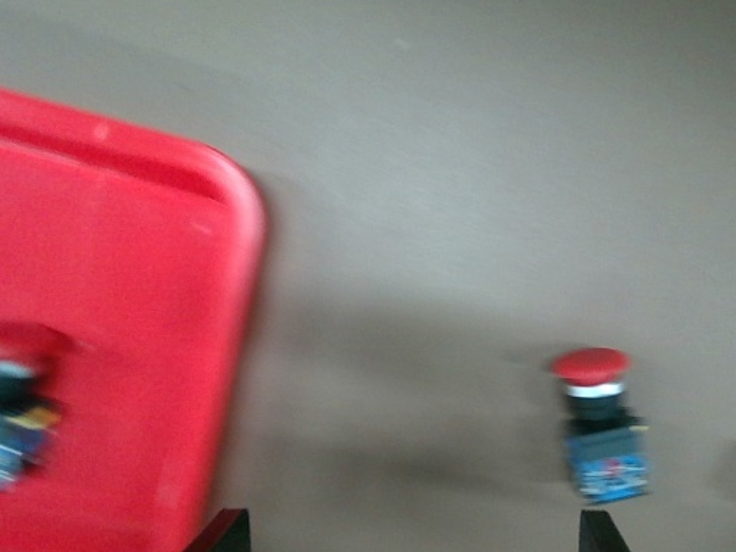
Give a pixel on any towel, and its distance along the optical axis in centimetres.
Not in the image
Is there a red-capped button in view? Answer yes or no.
Yes
